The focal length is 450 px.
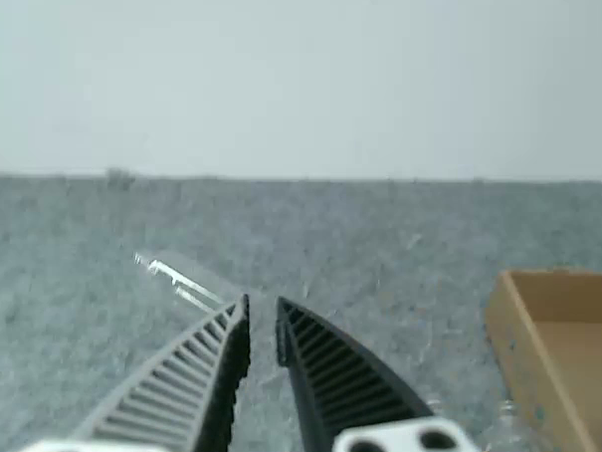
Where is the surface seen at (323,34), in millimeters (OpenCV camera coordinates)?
(24, -201, 476)

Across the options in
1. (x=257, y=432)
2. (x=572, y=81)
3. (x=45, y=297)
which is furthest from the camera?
(x=572, y=81)

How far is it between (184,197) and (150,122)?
0.11m

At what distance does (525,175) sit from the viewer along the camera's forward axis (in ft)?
1.82

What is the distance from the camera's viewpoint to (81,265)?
42.8cm

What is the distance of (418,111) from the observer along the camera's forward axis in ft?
1.70

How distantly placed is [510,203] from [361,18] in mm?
261

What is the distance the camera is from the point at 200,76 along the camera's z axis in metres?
0.51

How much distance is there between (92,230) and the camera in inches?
18.43

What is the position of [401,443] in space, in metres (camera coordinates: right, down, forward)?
(0.015, 0.033, 0.067)

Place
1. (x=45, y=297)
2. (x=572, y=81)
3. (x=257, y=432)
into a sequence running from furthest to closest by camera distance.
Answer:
(x=572, y=81) → (x=45, y=297) → (x=257, y=432)

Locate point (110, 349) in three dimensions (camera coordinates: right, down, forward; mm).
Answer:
(-149, 97, 353)

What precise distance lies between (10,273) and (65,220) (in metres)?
0.08

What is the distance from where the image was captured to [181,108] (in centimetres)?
53.1

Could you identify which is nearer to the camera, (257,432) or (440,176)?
(257,432)

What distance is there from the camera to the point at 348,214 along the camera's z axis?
49.5 centimetres

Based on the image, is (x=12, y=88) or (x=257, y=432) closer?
(x=257, y=432)

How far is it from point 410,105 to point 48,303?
0.42 m

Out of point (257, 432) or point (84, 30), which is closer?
point (257, 432)

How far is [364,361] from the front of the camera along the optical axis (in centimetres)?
9.0

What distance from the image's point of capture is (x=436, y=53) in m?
0.48

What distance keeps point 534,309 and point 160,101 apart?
0.44 metres

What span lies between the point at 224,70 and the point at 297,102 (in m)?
0.09
